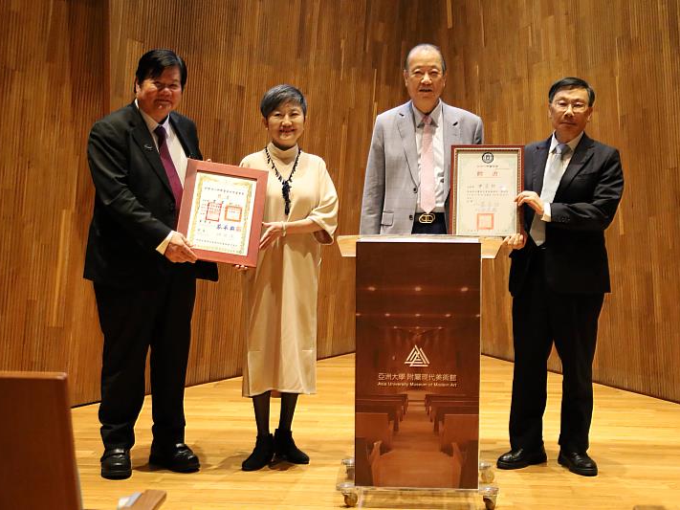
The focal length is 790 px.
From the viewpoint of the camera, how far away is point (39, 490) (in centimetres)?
109

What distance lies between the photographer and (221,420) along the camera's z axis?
3.80 meters

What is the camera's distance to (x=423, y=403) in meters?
2.51

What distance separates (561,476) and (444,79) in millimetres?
1562

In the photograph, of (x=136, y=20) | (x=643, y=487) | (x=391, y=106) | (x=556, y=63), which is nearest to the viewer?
(x=643, y=487)

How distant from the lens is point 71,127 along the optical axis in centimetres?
382

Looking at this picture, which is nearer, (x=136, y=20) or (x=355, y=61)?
(x=136, y=20)

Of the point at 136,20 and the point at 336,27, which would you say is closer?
the point at 136,20

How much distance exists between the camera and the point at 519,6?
5.39 meters

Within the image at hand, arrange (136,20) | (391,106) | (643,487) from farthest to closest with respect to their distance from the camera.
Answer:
(391,106) → (136,20) → (643,487)

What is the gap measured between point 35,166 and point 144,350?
1278 mm

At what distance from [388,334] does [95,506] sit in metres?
1.07

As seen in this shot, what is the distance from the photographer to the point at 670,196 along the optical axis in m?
4.34

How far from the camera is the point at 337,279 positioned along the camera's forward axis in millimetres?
5692

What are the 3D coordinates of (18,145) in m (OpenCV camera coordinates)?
(-1.47, -0.50, 3.60)

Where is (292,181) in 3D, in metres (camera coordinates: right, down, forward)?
(-0.18, -0.28, 3.04)

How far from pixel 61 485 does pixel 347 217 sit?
4.73m

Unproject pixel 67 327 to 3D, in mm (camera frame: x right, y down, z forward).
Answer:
(-1328, 354, 3847)

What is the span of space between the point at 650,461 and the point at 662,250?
1.57 metres

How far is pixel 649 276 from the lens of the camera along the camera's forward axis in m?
4.49

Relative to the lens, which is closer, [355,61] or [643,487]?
[643,487]

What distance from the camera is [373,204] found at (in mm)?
3153

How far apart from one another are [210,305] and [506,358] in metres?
2.24
